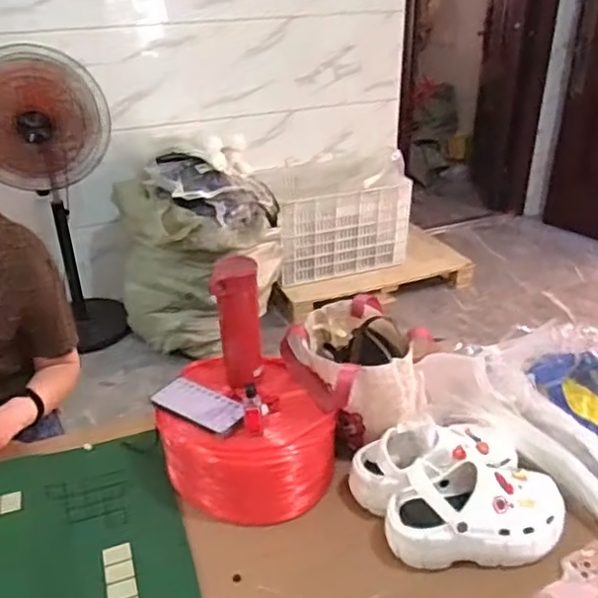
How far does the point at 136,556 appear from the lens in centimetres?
87.5

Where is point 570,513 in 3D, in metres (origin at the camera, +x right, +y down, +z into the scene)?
(0.386, 0.305, 0.898)

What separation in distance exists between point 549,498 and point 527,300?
1796 millimetres

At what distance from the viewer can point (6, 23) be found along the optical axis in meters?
2.034

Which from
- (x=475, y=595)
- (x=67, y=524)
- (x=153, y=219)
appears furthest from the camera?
(x=153, y=219)

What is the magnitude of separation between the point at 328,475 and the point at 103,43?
6.067 feet

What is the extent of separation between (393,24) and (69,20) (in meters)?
1.152

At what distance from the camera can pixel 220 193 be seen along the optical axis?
2.058m

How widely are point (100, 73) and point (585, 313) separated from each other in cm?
200.0

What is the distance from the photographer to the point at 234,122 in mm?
2466

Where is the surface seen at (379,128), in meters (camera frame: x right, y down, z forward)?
(0.329, -0.696, 2.585)

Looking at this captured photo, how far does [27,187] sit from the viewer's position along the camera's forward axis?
2.060m

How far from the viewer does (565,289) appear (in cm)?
244.9

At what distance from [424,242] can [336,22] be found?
2.920ft

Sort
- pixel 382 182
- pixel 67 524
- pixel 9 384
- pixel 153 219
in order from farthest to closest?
pixel 382 182
pixel 153 219
pixel 9 384
pixel 67 524

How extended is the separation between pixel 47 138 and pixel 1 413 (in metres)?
1.170

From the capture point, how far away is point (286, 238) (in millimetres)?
2324

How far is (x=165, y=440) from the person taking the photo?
0.932 m

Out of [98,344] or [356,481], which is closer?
[356,481]

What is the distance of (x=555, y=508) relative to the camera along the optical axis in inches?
33.24

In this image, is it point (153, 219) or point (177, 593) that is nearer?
point (177, 593)

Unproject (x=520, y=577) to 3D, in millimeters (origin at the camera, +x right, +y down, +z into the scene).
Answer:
(290, 365, 829)

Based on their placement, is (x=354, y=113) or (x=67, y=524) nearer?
(x=67, y=524)
